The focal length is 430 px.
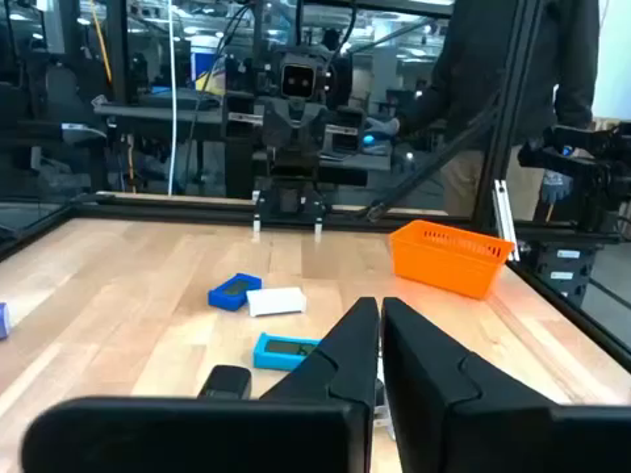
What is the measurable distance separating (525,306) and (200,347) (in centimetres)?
40.4

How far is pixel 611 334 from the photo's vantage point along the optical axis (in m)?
0.471

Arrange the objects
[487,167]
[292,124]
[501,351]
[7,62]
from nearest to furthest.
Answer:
[501,351] → [292,124] → [487,167] → [7,62]

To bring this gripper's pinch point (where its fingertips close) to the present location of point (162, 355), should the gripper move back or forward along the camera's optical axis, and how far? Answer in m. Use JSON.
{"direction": "forward", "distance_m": 0.289}

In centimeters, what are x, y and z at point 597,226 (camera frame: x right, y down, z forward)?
(55.1, -1.9, 80.0)

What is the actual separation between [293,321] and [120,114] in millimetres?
950

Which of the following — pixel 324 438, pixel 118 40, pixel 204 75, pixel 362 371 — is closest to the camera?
pixel 324 438

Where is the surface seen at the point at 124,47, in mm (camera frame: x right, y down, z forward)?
(-510, -504, 1160)

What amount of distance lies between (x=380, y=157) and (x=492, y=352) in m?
0.831

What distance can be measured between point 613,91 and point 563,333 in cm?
311.2

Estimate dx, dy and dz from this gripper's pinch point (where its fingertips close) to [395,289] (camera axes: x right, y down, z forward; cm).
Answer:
(9.1, 5.1, 45.5)

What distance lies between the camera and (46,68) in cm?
270.8

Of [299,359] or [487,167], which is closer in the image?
[299,359]

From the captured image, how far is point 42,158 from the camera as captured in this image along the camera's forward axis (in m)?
2.762

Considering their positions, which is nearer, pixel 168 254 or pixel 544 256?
pixel 168 254

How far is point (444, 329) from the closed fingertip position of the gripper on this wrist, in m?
0.398

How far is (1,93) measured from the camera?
81.24 inches

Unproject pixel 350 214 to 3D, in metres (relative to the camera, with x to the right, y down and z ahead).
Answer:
(0.066, -0.040, 0.797)

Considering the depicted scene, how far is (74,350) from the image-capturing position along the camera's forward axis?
0.396 meters

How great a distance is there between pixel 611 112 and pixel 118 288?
3390 millimetres

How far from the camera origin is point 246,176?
1.140 m

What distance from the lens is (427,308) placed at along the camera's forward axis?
0.521m

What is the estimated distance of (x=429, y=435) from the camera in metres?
0.065

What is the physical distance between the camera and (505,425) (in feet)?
0.137

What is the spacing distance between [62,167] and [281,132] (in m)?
2.733

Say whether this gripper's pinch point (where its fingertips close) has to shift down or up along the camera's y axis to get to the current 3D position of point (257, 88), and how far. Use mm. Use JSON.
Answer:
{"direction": "up", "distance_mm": 216}

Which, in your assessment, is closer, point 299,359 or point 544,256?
point 299,359
